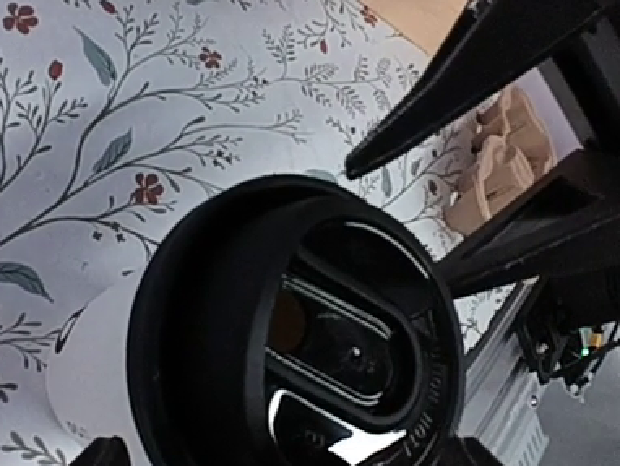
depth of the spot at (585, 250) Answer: Roughly 137 mm
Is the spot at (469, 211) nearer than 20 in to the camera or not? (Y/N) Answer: Y
